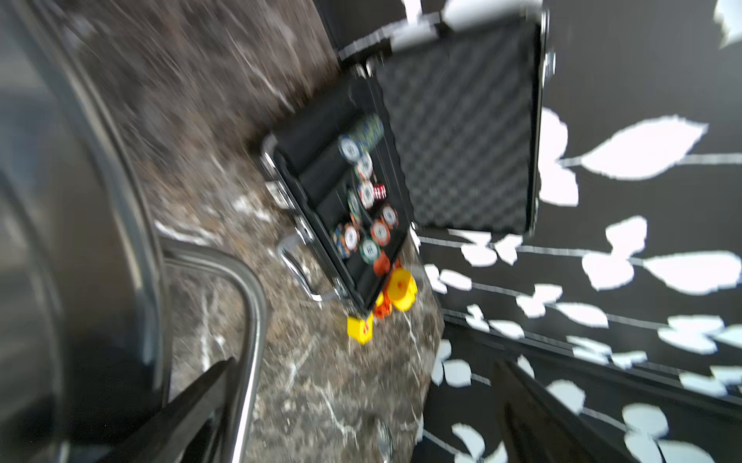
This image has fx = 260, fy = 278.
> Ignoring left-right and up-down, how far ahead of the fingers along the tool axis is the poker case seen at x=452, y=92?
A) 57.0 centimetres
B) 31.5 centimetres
B
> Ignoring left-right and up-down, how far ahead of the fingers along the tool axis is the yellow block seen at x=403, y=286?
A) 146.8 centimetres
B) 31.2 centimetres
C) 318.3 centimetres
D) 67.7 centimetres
B
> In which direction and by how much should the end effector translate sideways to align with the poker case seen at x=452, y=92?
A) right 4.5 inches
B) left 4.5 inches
A
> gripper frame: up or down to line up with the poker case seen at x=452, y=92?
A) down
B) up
B
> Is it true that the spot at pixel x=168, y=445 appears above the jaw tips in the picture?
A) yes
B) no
B
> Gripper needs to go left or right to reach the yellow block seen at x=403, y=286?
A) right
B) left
A
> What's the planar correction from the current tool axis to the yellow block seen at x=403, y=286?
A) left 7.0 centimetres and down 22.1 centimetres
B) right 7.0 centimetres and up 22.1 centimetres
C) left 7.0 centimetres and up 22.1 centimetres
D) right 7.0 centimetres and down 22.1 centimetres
D
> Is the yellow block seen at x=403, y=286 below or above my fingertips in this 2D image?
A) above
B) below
A
